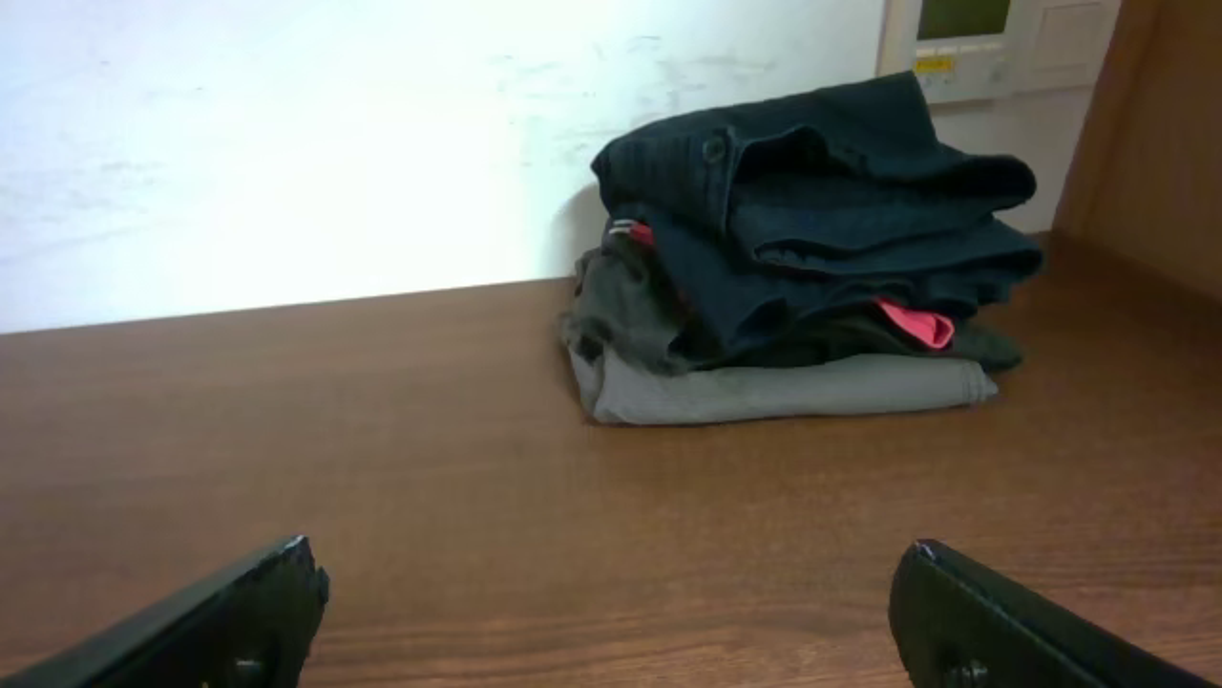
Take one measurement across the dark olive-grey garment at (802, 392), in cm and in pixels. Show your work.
Real size ≈ 24.9 cm
Edge pixels: (574, 369), (946, 408)
Size in pixels = √((946 - 574)² + (408 - 369)²) = 374 px
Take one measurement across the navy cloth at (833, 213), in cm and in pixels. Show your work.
Real size ≈ 22.9 cm
Edge pixels: (658, 246), (1031, 177)
Size in pixels = √((1031 - 658)² + (246 - 177)²) = 379 px
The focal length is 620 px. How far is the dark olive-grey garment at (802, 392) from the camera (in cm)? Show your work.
Depth = focal length · real size / size in pixels = 620 · 24.9 / 374 = 41.3 cm
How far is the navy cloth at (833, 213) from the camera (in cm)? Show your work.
Depth = focal length · real size / size in pixels = 620 · 22.9 / 379 = 37.5 cm
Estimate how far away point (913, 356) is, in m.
0.403
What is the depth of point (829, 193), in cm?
37.6
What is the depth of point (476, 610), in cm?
29.4
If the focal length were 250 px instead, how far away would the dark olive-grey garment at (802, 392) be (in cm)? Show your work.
Depth = focal length · real size / size in pixels = 250 · 24.9 / 374 = 16.6 cm
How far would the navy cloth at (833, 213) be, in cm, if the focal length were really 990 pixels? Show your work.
Depth = focal length · real size / size in pixels = 990 · 22.9 / 379 = 59.8 cm
